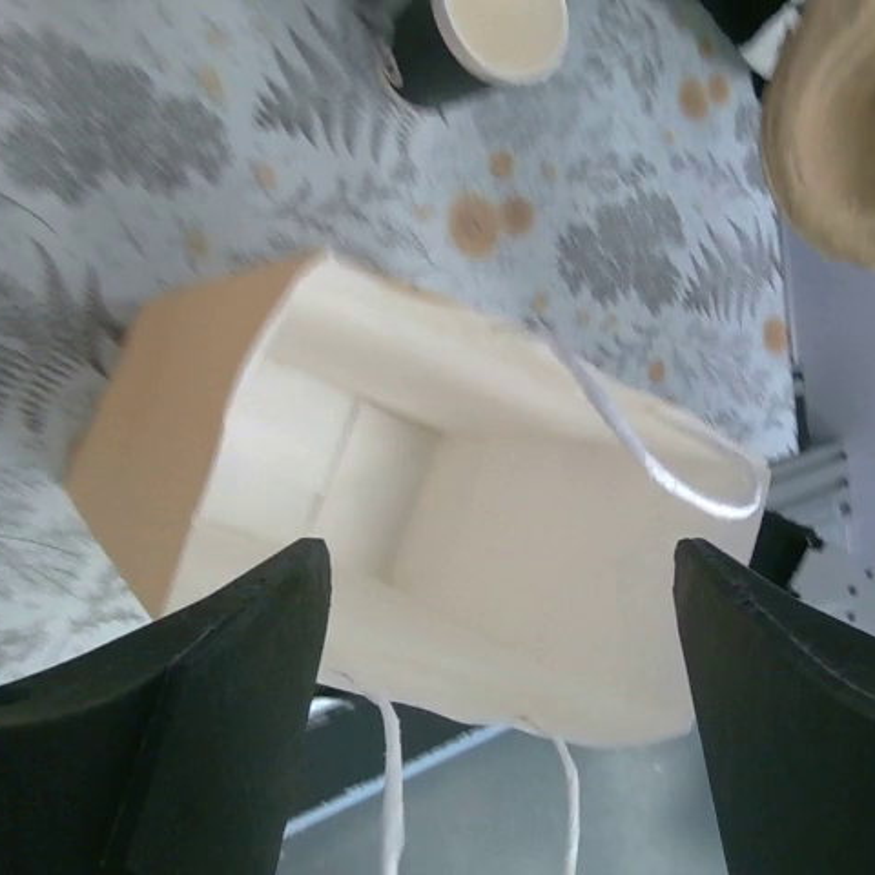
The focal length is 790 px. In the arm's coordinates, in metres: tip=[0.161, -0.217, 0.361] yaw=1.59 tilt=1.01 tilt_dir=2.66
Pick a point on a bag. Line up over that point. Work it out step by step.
Bag: at (434, 513)
Going straight down, the gripper lands at: (123, 463)
Offset right in the picture ≈ 0.172 m
Offset up in the picture ≈ -0.034 m
Picture right, in the arm's axes = (cos(yaw), sin(yaw)) = (cos(1.59), sin(1.59)) = (-0.019, 1.000)
Picture up, in the arm's axes = (-sin(yaw), cos(yaw)) = (-1.000, -0.019)
Move = offset right · picture right + offset up · picture up = 0.172 · (-0.019, 1.000) + (-0.034) · (-1.000, -0.019) = (0.031, 0.173) m
Goal = tip + move = (0.161, -0.217) + (0.031, 0.173) = (0.192, -0.044) m
Distance to move = √(0.031² + 0.173²) = 0.176 m
Lined up before moving (within 0.02 m)? 0.176 ≥ 0.02, so no
